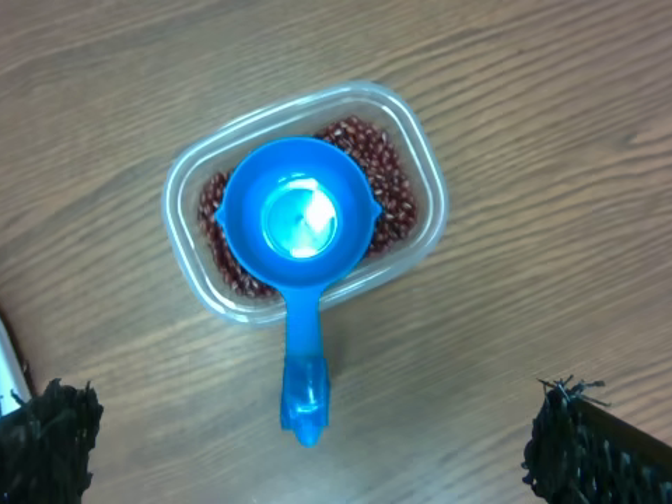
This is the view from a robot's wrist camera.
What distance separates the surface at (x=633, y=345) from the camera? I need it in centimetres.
Relative to the camera, the surface at (x=633, y=345) sits at a depth of 34.5 centimetres.
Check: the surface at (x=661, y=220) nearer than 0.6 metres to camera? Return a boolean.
true
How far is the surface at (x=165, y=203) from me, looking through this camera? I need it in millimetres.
The depth of the surface at (x=165, y=203) is 253 millimetres.
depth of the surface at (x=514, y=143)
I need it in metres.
From the viewpoint of this photo, the surface at (x=514, y=143) is 0.343 metres away.
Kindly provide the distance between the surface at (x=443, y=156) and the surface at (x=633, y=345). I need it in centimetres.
The Euclidean distance from the surface at (x=443, y=156) to the surface at (x=633, y=345) measures 20.1 centimetres.
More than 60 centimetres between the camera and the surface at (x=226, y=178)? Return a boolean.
false
